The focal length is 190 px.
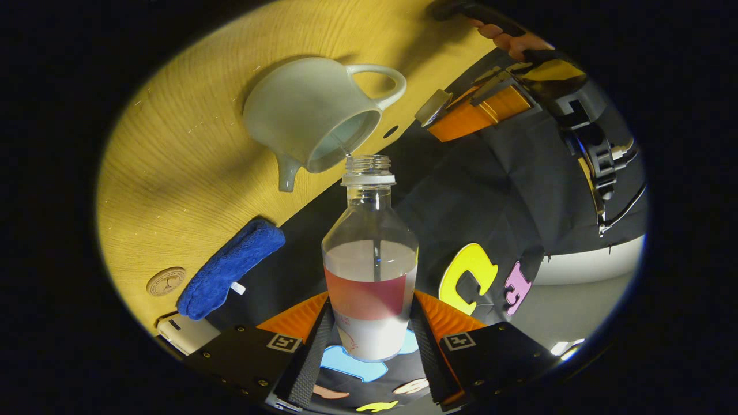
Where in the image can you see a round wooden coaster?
[166,281]

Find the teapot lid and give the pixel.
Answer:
[432,106]

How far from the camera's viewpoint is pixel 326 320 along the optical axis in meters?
0.096

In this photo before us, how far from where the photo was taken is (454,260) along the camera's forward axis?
54.7cm

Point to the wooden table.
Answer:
(173, 144)

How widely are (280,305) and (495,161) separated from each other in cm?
90.1

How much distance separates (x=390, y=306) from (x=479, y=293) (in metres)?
0.725

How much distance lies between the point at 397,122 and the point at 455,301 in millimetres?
680

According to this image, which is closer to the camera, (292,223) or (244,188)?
(244,188)

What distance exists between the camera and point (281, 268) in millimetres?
420

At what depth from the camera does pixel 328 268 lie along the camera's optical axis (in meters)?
0.096

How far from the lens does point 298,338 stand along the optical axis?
62 mm

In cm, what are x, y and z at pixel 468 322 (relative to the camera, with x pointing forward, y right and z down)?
(7.5, 5.7, 7.2)

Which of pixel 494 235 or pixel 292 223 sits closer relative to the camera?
pixel 292 223

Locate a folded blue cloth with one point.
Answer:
(230, 268)

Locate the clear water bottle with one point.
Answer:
(369,259)

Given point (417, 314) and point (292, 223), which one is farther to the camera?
point (292, 223)

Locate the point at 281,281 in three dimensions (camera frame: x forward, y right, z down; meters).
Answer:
(0.412, -0.236, 0.210)

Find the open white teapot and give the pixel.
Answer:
(311, 115)

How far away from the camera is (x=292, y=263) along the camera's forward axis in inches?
16.97

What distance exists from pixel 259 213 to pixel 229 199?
0.107m

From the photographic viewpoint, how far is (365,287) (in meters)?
0.085

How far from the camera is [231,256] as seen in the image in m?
0.212
